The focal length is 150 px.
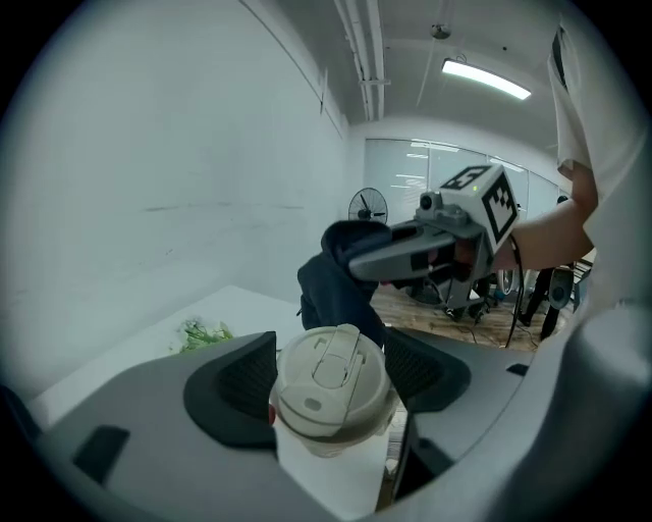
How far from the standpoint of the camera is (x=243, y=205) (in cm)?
62.8

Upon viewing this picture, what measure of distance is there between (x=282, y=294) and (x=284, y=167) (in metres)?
0.834

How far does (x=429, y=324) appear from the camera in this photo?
4.730ft

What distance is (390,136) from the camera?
2020 millimetres

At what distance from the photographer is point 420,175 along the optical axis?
2086mm

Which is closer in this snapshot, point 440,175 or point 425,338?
point 425,338

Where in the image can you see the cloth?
[338, 277]

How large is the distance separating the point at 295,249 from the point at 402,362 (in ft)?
3.670

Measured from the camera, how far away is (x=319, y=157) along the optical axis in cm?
129.0

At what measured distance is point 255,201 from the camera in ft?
2.263

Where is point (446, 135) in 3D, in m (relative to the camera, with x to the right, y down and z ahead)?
(1.966, -2.038, 1.733)

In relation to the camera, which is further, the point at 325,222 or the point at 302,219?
the point at 325,222

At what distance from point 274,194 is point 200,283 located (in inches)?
23.81

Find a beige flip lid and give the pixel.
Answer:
[332,382]

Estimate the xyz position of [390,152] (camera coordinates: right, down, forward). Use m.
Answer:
(1.029, -1.731, 2.114)

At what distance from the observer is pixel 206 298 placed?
45.6 centimetres

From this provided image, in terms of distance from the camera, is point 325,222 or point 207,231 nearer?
point 207,231

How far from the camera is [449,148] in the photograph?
5.894 ft

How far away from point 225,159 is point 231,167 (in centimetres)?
4.4
